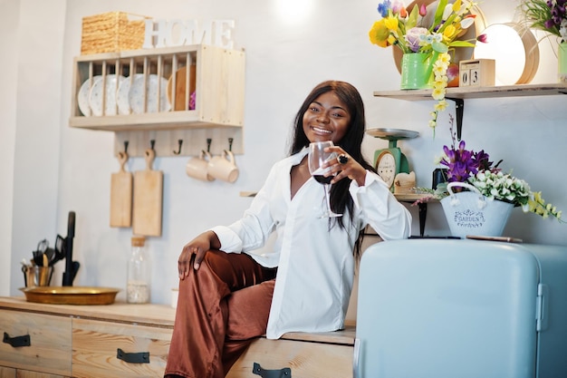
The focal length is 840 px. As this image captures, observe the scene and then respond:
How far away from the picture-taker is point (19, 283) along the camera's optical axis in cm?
421

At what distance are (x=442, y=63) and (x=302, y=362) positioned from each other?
1.10m

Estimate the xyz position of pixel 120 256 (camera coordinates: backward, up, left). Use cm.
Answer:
(-401, -32, 78)

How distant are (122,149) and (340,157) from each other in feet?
5.74

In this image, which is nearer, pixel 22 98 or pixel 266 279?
pixel 266 279

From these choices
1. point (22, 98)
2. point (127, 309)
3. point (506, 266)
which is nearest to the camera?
point (506, 266)

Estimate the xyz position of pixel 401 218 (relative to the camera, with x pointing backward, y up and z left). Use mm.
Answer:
(-2656, -92, -376)

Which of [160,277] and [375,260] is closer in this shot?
[375,260]

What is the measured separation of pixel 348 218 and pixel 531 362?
32.0 inches

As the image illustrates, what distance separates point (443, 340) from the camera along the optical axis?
2.36m

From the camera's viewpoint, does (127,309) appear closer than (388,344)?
No

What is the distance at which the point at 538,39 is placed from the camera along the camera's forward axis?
2.88 meters

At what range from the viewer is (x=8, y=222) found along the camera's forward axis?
4.21m

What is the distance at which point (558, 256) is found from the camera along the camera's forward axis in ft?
7.94

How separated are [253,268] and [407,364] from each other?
79 centimetres

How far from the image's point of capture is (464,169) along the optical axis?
104 inches

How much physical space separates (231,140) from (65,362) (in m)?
1.16

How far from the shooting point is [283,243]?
2818mm

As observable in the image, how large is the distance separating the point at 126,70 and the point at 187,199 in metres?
0.66

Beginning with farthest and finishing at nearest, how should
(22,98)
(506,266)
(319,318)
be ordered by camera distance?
(22,98)
(319,318)
(506,266)

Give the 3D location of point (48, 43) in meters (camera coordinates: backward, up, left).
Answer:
(-4.22, 0.73, 1.19)

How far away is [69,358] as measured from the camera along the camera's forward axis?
3.39 m

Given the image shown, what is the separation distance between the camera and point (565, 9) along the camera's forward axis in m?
2.61
